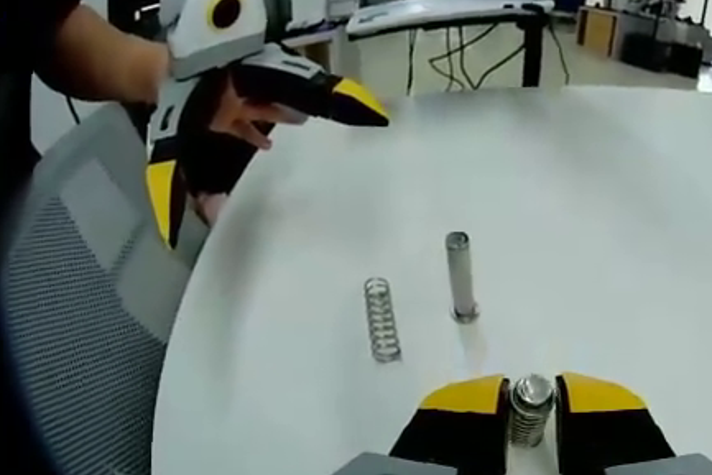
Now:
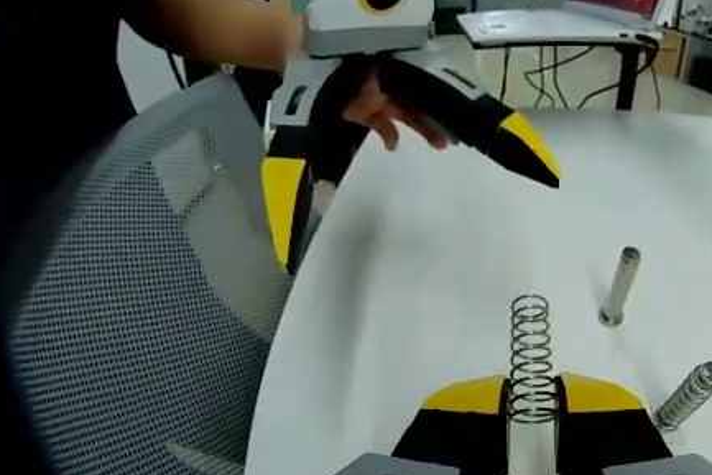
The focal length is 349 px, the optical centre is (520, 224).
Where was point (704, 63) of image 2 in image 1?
[636, 39]
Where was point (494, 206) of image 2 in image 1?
[364, 199]
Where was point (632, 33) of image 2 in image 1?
[518, 3]
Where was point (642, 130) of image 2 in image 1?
[546, 104]
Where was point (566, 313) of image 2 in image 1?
[418, 307]
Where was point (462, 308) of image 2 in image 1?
[316, 308]
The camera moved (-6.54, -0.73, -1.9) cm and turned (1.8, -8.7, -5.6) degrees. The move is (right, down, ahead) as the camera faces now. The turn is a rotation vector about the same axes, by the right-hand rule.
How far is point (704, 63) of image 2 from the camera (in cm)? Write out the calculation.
In image 1: (636, 39)
Lens distortion: too large to triangulate
Depth by eye ≈ 390.6 cm
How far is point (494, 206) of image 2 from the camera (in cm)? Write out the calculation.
In image 1: (364, 199)
Lens distortion: too large to triangulate
Depth by eye ≈ 32.1 cm
